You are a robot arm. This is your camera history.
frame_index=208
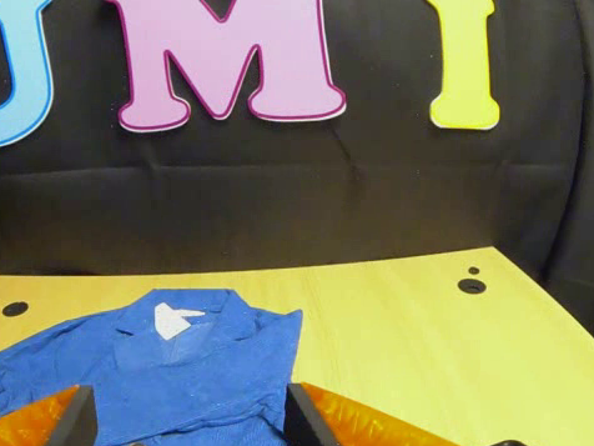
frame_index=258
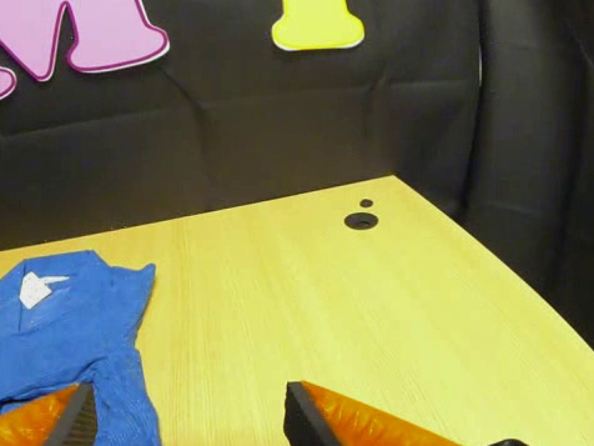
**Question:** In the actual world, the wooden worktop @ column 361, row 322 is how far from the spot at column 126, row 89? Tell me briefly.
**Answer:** Around 48.9 cm, point to point.

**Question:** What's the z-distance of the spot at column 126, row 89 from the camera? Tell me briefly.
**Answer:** Approximately 53.3 cm.

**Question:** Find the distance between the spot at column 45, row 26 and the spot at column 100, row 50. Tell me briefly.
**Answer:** Close to 9.6 cm.

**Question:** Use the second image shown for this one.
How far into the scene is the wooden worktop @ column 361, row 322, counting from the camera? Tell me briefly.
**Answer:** That's 43.5 cm.

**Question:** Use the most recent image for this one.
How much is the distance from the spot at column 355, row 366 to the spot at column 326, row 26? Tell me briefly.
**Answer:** ~53.2 cm

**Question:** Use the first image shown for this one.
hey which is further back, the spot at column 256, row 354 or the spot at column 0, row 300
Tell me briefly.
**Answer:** The spot at column 0, row 300 is further away.

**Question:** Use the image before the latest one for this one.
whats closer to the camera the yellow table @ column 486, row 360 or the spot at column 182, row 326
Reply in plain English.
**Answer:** The yellow table @ column 486, row 360, by the look of it.

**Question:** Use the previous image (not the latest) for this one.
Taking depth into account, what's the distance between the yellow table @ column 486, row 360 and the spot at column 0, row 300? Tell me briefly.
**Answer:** Roughly 86.3 cm.

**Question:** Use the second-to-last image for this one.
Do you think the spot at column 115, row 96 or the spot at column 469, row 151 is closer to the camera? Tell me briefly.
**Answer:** It's the spot at column 115, row 96.

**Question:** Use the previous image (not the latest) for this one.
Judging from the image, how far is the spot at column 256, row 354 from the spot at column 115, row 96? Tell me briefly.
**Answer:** Best guess: 49.5 cm.

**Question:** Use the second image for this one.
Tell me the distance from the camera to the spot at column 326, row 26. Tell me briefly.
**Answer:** Maybe 56.3 cm.

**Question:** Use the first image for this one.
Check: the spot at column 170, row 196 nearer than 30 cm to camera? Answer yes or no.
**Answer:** no

